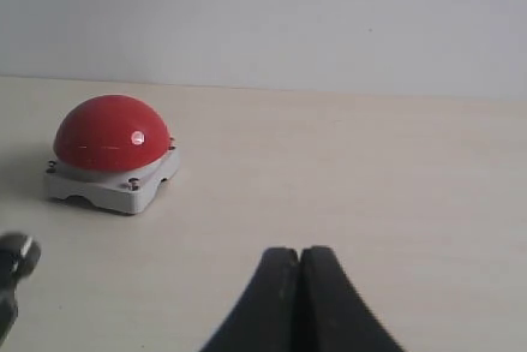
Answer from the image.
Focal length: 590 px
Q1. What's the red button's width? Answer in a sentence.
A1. That'd be about 3 in.

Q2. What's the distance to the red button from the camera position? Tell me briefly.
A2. About 18 in from the camera.

